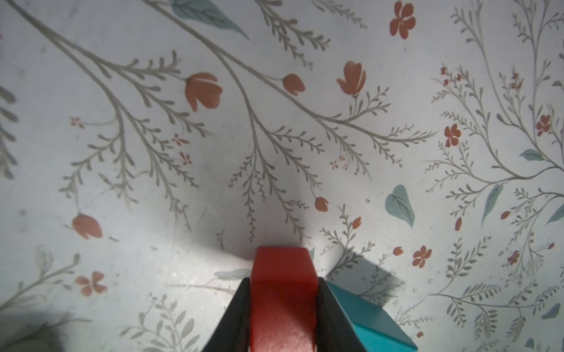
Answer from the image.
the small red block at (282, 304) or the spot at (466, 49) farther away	the spot at (466, 49)
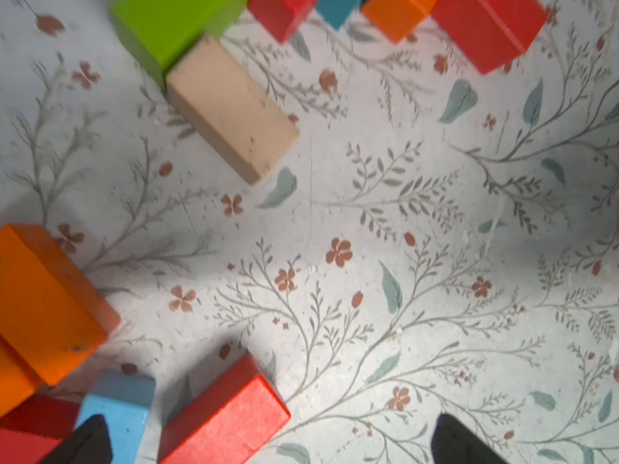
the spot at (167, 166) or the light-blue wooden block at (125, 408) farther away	the spot at (167, 166)
